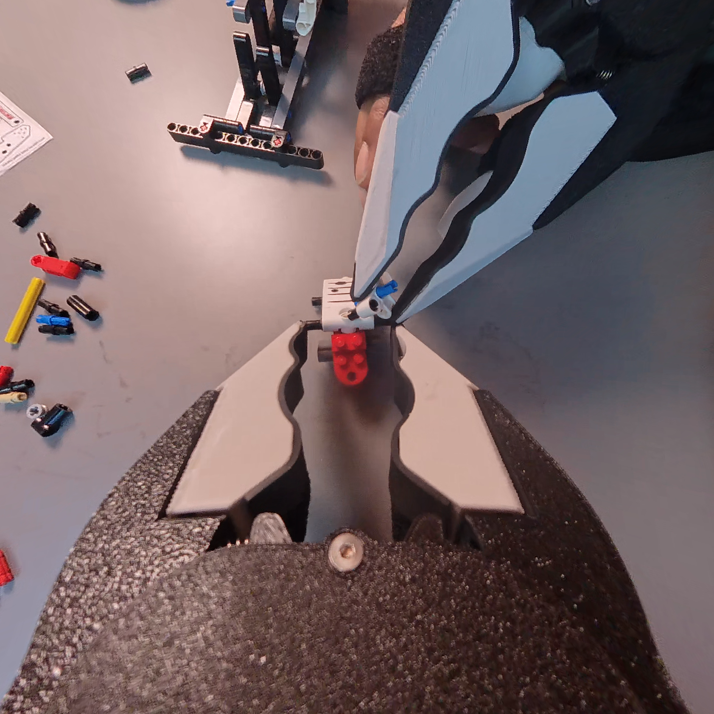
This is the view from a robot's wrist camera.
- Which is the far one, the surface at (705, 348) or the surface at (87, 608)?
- The surface at (705, 348)
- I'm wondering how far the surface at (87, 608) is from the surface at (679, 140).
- 33.0 centimetres
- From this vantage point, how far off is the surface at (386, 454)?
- 15.3 centimetres
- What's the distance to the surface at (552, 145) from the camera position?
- 10.7 centimetres
